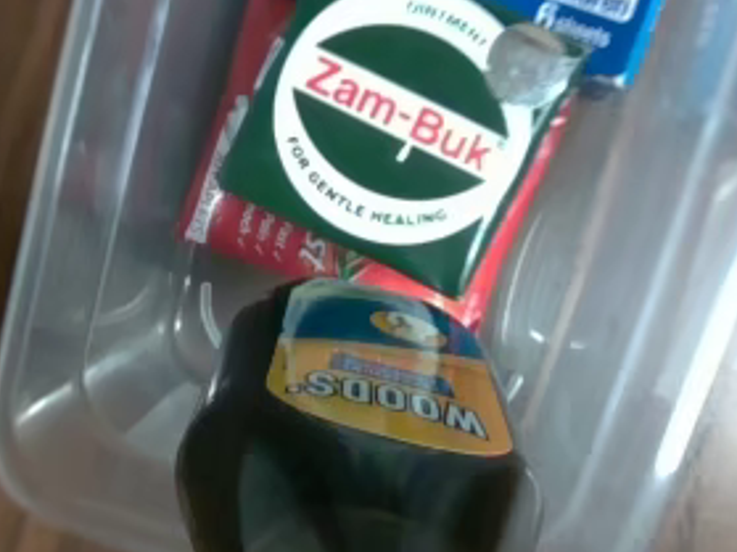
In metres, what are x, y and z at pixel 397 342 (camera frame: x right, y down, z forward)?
(0.004, 0.009, 0.122)

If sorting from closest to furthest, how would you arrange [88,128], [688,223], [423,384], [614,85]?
[423,384] < [88,128] < [614,85] < [688,223]

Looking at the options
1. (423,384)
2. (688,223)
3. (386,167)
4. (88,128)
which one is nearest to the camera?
(423,384)

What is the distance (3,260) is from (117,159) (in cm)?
10.0

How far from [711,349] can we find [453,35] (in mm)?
132

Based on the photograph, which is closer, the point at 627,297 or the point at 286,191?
the point at 286,191

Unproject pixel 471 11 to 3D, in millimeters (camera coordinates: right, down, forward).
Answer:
(22, -56, 189)

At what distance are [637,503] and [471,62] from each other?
15.1 centimetres

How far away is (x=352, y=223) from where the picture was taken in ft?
0.633

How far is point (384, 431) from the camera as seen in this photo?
0.329 ft

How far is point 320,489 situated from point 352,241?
4.18 inches

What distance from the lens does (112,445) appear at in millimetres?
181

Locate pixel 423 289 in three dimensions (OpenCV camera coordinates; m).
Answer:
(0.012, 0.003, 0.196)

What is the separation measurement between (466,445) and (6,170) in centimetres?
21.0

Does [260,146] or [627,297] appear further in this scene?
[627,297]

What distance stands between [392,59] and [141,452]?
0.102m

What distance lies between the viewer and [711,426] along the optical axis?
10.24 inches

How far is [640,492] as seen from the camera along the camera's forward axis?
0.262 meters

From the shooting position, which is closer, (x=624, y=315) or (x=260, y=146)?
(x=260, y=146)

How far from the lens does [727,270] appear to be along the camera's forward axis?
0.257m

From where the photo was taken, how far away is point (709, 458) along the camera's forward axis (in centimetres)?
26.0

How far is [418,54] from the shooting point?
0.621ft

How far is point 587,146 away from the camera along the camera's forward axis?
0.838 feet
